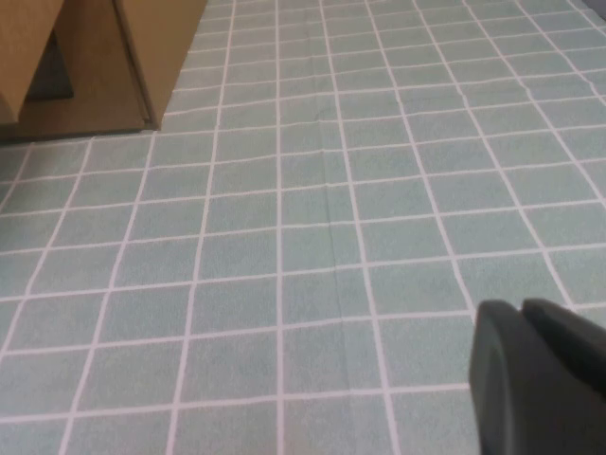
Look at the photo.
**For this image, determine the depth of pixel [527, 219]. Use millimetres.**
338 mm

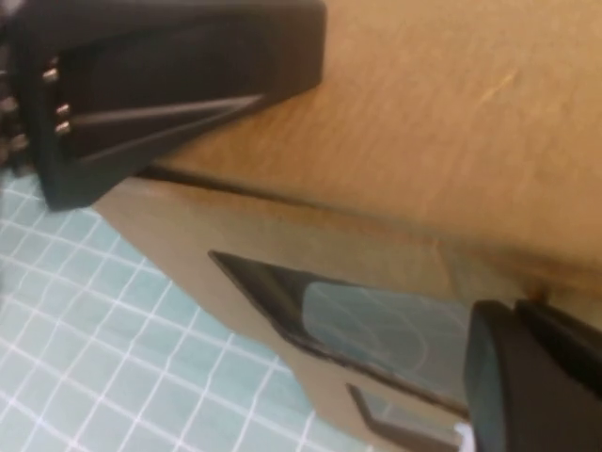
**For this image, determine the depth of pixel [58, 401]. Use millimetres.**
515 mm

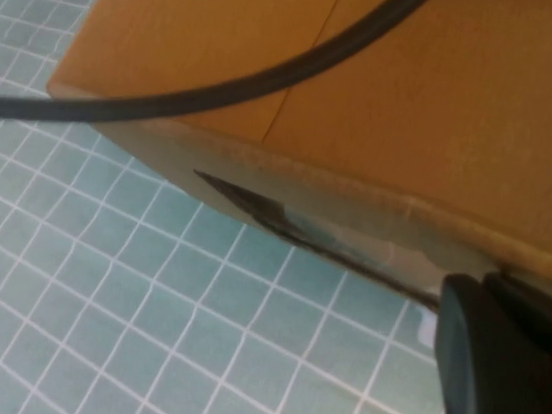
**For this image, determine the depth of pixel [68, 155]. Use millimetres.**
546 mm

